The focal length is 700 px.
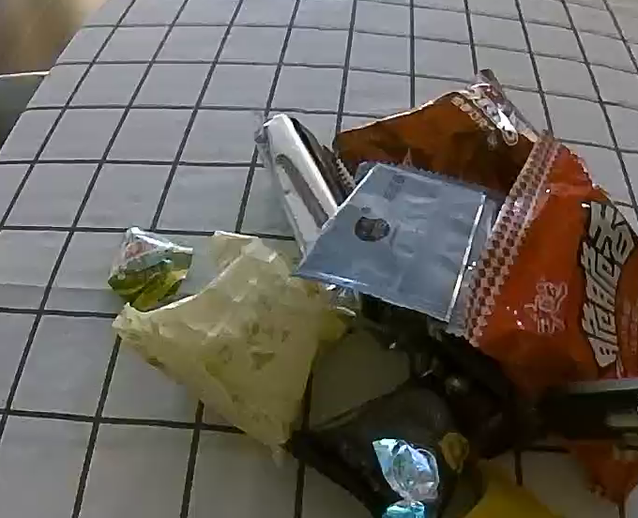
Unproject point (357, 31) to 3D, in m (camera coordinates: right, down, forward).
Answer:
(0.022, -0.150, 0.446)

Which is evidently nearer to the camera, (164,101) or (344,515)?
(344,515)

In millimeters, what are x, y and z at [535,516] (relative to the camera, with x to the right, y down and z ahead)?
(68, 81, 205)

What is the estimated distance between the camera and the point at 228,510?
0.229 metres

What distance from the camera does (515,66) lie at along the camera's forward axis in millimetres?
426

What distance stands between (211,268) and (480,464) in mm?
143

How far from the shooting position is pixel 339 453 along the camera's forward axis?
218 millimetres

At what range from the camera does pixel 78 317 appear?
28.5 centimetres

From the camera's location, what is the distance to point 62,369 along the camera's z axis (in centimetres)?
26.7

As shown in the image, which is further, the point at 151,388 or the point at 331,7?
the point at 331,7

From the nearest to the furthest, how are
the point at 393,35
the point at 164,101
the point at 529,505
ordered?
1. the point at 529,505
2. the point at 164,101
3. the point at 393,35

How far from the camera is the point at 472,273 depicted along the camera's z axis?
0.219 meters

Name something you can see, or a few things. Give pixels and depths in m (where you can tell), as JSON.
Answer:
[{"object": "small green packet", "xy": [145, 266], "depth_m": 0.282}, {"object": "pale cream bag", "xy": [235, 331], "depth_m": 0.231}, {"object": "grey sachet", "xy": [403, 233], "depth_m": 0.239}, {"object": "round table", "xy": [55, 295], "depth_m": 0.292}, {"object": "dark packet", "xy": [403, 426]}]

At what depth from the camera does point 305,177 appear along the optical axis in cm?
28.1

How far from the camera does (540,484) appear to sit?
9.29 inches

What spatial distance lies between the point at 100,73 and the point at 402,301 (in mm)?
282

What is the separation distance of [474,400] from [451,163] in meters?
0.106

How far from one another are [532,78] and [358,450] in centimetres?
29.3
